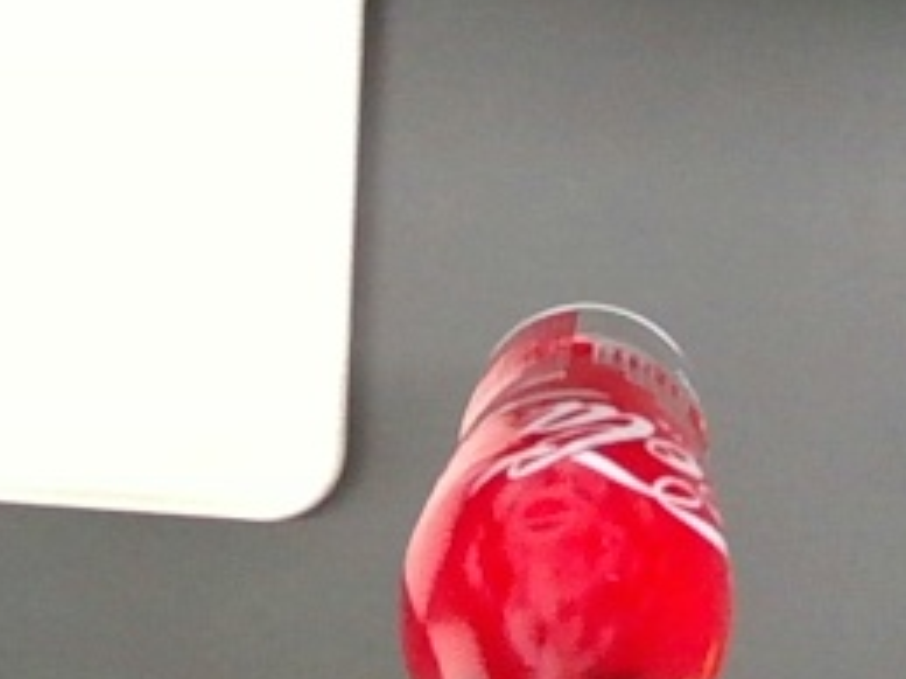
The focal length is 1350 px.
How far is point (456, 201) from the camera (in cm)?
57.2
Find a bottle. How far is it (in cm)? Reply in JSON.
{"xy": [568, 596], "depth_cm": 17.6}
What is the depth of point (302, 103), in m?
0.565
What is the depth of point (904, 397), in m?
0.583
